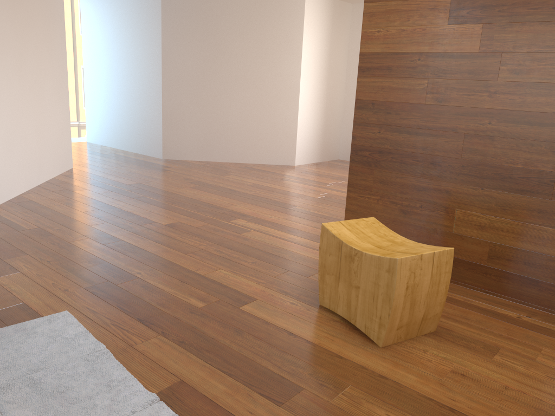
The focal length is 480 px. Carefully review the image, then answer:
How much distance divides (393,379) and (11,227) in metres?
2.88

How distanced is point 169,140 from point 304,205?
2865mm

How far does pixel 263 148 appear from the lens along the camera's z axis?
665cm

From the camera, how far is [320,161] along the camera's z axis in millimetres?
7161

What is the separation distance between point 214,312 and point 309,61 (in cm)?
489

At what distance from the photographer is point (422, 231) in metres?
2.93

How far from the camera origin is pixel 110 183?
5005 millimetres

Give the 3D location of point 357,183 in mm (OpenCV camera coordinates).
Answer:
(529, -163, 3179)

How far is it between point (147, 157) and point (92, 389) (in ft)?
17.4

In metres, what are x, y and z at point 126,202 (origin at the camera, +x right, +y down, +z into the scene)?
(-1.35, -0.05, 4.29)

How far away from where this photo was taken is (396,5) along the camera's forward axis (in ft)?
9.24

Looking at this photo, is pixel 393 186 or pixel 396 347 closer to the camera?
pixel 396 347

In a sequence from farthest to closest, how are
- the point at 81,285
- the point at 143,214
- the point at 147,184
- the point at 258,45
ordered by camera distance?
the point at 258,45 → the point at 147,184 → the point at 143,214 → the point at 81,285

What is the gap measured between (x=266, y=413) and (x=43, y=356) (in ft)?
3.06

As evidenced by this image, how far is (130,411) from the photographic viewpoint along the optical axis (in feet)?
5.24

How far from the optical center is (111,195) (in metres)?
4.51

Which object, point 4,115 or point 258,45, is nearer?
point 4,115

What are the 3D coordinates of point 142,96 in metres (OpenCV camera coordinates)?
(-1.90, -1.57, 6.75)

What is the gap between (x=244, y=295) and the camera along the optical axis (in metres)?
2.55

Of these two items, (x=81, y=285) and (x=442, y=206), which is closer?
(x=81, y=285)

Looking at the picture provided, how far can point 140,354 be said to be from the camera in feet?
6.41

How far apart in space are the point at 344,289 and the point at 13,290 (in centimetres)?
169

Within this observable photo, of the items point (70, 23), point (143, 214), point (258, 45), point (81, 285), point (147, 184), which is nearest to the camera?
point (81, 285)
